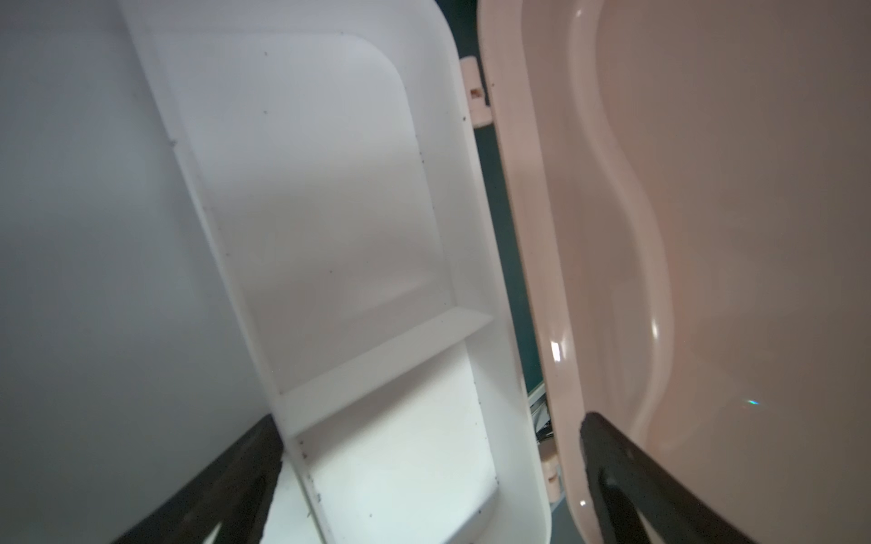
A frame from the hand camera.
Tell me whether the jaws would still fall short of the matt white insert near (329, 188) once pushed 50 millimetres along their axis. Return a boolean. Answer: False
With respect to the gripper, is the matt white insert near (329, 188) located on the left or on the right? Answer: Left.
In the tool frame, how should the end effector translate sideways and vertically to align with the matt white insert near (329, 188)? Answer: Left 33 millimetres / up 64 millimetres.
